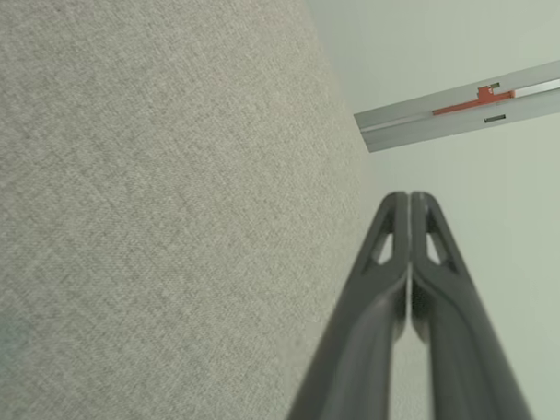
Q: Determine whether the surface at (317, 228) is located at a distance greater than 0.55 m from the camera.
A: No
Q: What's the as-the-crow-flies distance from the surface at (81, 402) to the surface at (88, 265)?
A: 0.05 m
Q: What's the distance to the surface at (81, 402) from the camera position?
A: 0.17 m
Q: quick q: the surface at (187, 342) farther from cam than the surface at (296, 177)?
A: No
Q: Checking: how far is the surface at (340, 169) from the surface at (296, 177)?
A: 0.08 m
